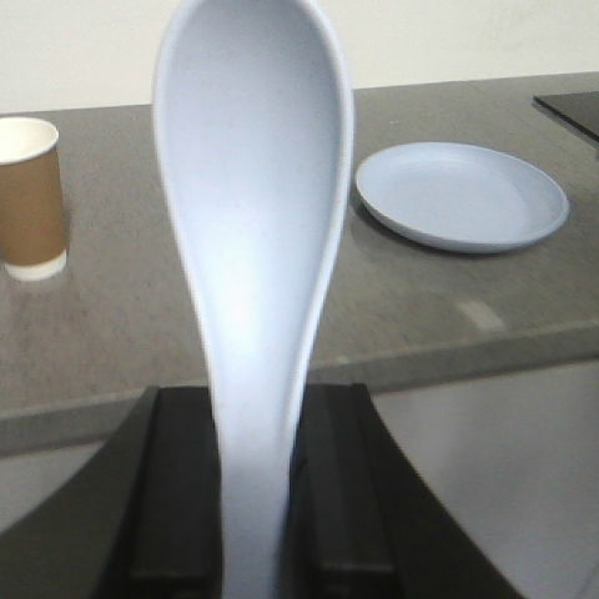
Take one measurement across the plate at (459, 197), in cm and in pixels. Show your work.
Actual size: about 22.0 cm
Endpoints: (358, 183), (568, 213)
Apparent size = sqrt((568 - 358)^2 + (213 - 183)^2) = 212 px
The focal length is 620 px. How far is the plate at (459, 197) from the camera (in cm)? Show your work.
Distance from the camera = focal length * actual size / apparent size = 620 * 22.0 / 212 = 64.3 cm
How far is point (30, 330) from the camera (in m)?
0.533
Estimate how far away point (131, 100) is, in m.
0.948
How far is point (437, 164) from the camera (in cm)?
76.3
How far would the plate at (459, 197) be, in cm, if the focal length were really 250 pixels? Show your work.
Distance from the camera = focal length * actual size / apparent size = 250 * 22.0 / 212 = 25.9 cm
